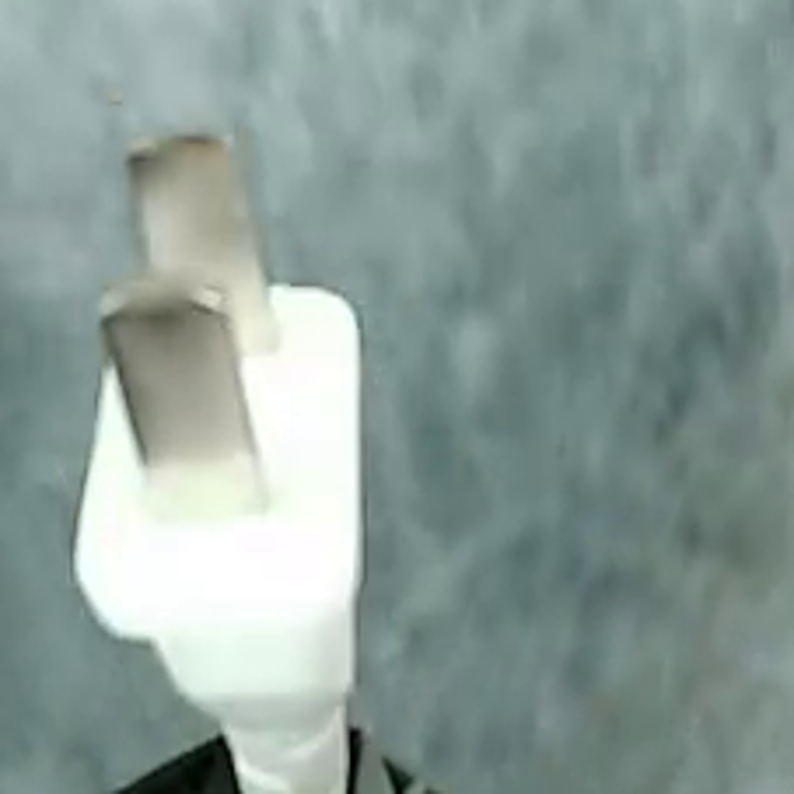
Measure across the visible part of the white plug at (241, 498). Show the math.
Physical span ~ 1.5 cm
Opposite edges: (85, 498), (358, 498)
Span in the image = 358 - 85 = 273 px
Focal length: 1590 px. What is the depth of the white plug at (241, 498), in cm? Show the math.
Depth = focal length * physical span / span in the image = 1590 * 1.5 / 273 = 8.7 cm
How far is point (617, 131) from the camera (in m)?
0.12
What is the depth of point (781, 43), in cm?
11.7
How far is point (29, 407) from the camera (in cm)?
13.2
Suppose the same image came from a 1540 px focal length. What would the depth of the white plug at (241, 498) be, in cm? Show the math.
Depth = focal length * physical span / span in the image = 1540 * 1.5 / 273 = 8.5 cm
